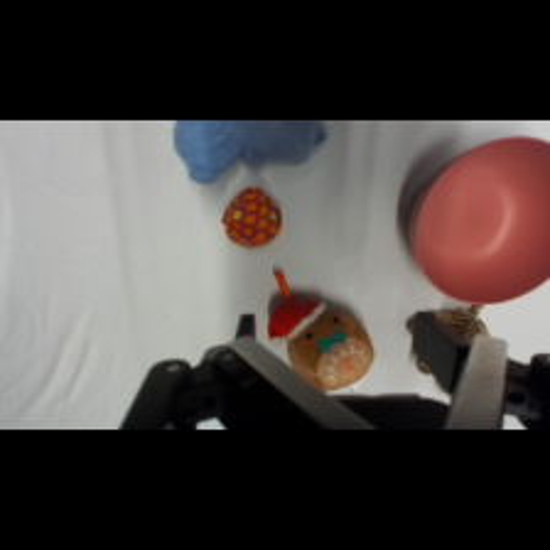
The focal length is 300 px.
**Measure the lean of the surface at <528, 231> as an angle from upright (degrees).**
37°.

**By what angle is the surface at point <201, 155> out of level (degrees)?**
10°.

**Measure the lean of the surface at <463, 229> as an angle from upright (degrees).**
88°.

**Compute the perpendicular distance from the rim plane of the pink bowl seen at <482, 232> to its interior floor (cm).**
5 centimeters.

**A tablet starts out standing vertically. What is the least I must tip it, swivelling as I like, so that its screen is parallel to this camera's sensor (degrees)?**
74°.

